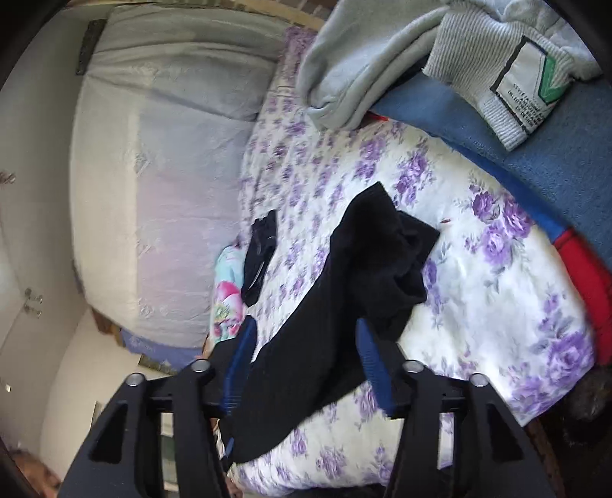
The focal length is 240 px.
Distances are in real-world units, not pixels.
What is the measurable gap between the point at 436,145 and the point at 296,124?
0.586 metres

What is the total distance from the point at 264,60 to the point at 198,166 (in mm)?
492

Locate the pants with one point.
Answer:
[344,291]

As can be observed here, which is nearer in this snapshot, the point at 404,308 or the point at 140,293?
the point at 404,308

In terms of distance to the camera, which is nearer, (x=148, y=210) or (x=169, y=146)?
(x=169, y=146)

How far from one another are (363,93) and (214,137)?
752mm

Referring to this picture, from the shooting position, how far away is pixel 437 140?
0.148 m

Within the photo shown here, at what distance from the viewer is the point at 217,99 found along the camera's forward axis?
66.2cm

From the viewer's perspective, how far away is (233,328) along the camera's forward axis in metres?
0.820

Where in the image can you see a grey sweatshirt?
(383,58)

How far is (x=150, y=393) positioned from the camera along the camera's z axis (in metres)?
0.061

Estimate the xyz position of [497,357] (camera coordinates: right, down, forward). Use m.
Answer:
(0.095, 0.048, 0.082)

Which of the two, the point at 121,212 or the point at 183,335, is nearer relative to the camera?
the point at 121,212

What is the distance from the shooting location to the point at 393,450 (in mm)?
123

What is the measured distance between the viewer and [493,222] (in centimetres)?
9.6

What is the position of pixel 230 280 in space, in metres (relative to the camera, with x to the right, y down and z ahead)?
(-0.322, 0.082, 0.941)

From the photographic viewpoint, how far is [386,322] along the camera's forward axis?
0.506 ft

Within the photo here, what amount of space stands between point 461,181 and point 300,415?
29.5 centimetres

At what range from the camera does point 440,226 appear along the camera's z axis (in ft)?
0.444
